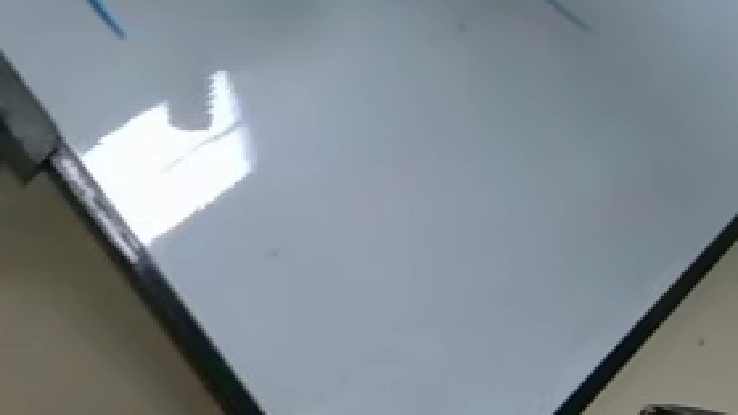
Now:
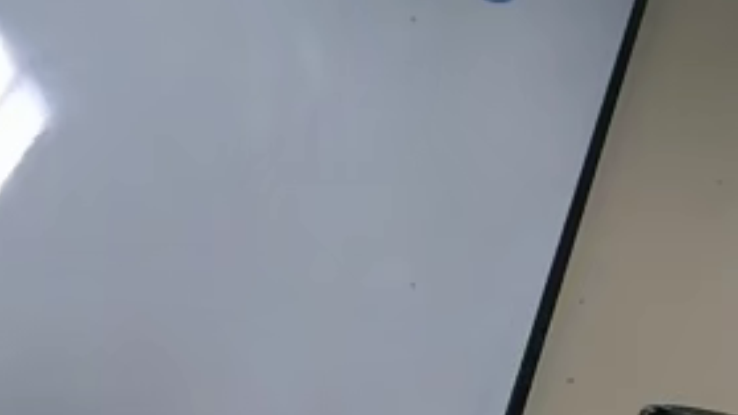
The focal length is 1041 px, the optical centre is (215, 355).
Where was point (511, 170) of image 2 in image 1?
[710, 131]
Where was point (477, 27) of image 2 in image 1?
out of view
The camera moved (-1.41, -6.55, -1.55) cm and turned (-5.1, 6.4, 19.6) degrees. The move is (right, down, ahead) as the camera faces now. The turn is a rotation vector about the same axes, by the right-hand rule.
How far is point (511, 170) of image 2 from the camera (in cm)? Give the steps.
In image 1: (710, 131)
Lens distortion: small
Without the rotation = (710, 131) rotated by (5.1, -6.4, -19.6) degrees = (472, -89)
Parallax in y = -89 − 170 = -259 px
Pixels from centre = -89 − 355 = -444 px
Depth = (focal length × move down − pixels from centre × move ahead) / parallax = (1041 × (-6.55) − (-444) × (-1.55)) / (-259) = (-6818.55 − 688.2) / (-259) = -7506.75 / (-259) = 29.0 cm
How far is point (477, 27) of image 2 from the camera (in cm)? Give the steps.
In image 1: out of view, so can't triangulate
Estimated depth ≈ 29.8 cm
